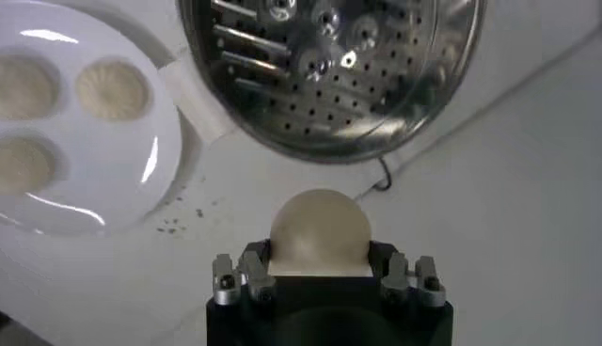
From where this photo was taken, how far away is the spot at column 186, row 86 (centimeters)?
33.6 centimeters

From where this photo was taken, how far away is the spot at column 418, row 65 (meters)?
0.371 meters

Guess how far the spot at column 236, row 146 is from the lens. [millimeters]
510 millimeters

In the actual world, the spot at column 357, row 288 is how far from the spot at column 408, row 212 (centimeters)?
49.9 centimeters

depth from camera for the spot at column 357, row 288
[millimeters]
158 millimeters

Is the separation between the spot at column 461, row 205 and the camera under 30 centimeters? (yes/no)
no

